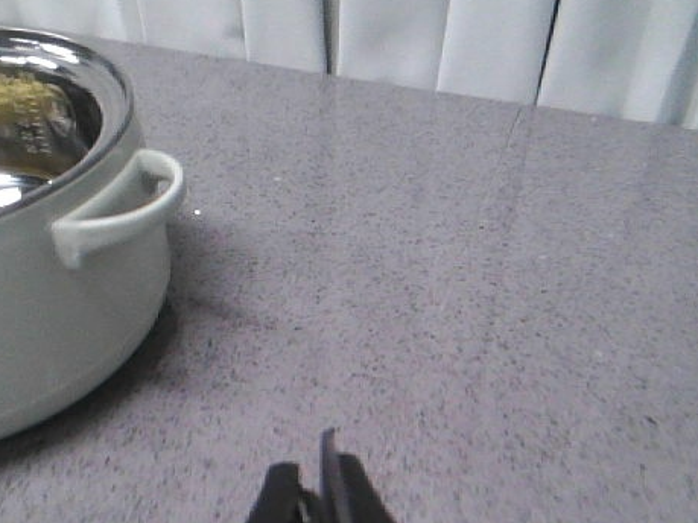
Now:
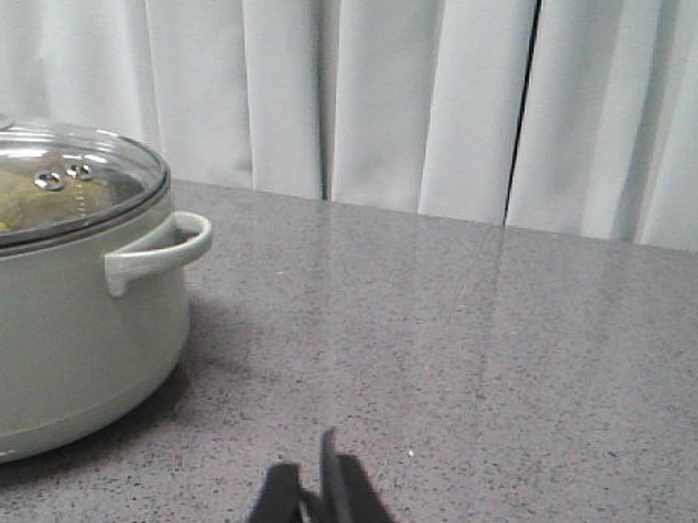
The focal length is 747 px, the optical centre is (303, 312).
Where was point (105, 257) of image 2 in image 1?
[57, 225]
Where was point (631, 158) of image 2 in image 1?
[692, 28]
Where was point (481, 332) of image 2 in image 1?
[505, 255]
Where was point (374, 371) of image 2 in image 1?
[383, 312]
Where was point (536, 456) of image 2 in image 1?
[563, 425]
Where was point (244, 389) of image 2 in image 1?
[235, 341]
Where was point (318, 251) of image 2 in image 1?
[322, 147]
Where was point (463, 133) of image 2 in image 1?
out of view
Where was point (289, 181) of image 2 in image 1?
[288, 49]
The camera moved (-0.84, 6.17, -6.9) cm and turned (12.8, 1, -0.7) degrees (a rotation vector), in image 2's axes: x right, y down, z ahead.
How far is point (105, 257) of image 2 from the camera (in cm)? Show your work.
In image 1: (57, 225)
Lens distortion: small
Without the rotation = (57, 225) rotated by (-12.8, -1, 0.7) degrees = (43, 389)
Disparity in y = 389 − 257 = 132 px
Pixels from centre = 389 − 312 = 77 px
Depth = (focal length × move down − pixels from centre × move ahead) / disparity = (747 × 6.17 − 77 × (-6.9)) / 132 = (4608.99 − (-531.3)) / 132 = 5140.29 / 132 = 38.9 cm
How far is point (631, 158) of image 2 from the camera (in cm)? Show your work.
In image 1: (692, 28)
Lens distortion: small
Without the rotation = (692, 28) rotated by (-12.8, -1, 0.7) degrees = (657, 213)
Disparity in y = 213 − 158 = 55 px
Pixels from centre = 213 − 312 = -99 px
Depth = (focal length × move down − pixels from centre × move ahead) / disparity = (747 × 6.17 − (-99) × (-6.9)) / 55 = (4608.99 − 683.1) / 55 = 3925.89 / 55 = 71.4 cm
